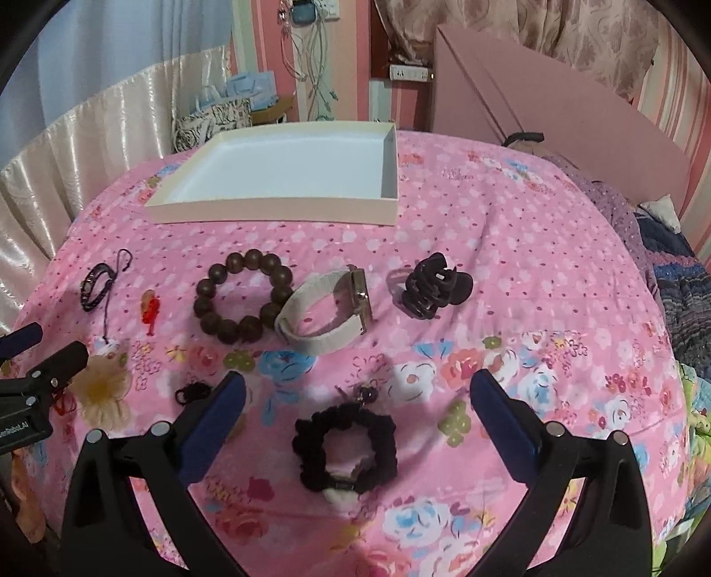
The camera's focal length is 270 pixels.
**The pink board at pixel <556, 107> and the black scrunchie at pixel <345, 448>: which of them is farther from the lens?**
pink board

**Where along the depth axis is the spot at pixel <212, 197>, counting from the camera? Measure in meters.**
0.328

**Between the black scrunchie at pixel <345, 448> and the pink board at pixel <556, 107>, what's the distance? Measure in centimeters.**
129.4

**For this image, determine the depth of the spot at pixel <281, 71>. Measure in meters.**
0.796

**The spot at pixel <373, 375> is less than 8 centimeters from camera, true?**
No.

